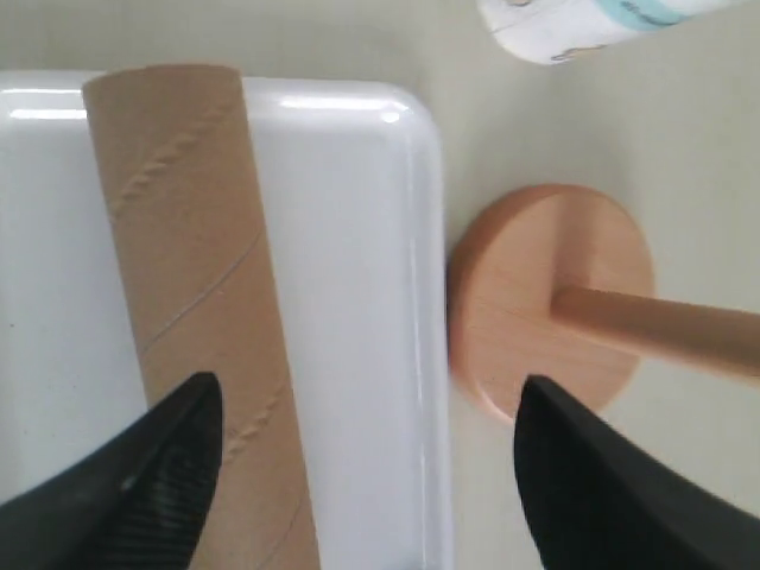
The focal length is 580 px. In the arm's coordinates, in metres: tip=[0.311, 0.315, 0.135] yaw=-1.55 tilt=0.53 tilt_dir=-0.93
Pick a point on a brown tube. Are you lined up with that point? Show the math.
Brown tube: at (170, 124)
Spot straight below the gripper: (260, 338)
Offset right in the image: about -0.030 m
Offset up in the image: about 0.069 m
Image right, in the arm's axes = (cos(yaw), sin(yaw)) = (cos(-1.55), sin(-1.55)) = (0.021, -1.000)
Image up, in the arm's axes = (-sin(yaw), cos(yaw)) = (1.000, 0.021)
Move = offset right * image right + offset up * image up = -0.030 * (0.021, -1.000) + 0.069 * (1.000, 0.021) = (0.068, 0.031) m
Target = tip + move = (0.311, 0.315) + (0.068, 0.031) = (0.379, 0.346) m
Length of the move = sqrt(0.068^2 + 0.031^2) = 0.075 m
Lined up (within 0.02 m)? 0.075 >= 0.02, so no
